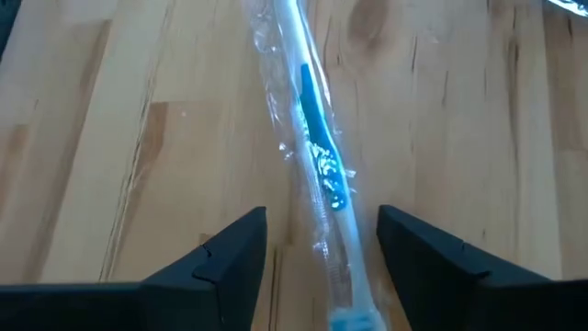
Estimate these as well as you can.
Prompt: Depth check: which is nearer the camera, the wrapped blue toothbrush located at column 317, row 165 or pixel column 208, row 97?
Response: When the wrapped blue toothbrush located at column 317, row 165 and pixel column 208, row 97 are compared by distance to the camera, the closer is the wrapped blue toothbrush located at column 317, row 165.

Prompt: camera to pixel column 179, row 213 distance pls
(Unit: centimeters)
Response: The camera sees pixel column 179, row 213 at a depth of 13.1 centimeters.

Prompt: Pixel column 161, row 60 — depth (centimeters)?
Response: Measured from the camera, pixel column 161, row 60 is 15.5 centimeters away.

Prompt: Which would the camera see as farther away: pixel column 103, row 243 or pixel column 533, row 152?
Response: Of pixel column 103, row 243 and pixel column 533, row 152, the one farther from the camera is pixel column 103, row 243.

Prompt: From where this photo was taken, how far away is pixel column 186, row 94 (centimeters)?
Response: The camera sees pixel column 186, row 94 at a depth of 14.6 centimeters.

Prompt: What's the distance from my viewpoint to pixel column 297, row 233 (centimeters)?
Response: Looking through the camera, pixel column 297, row 233 is about 11.5 centimeters away.

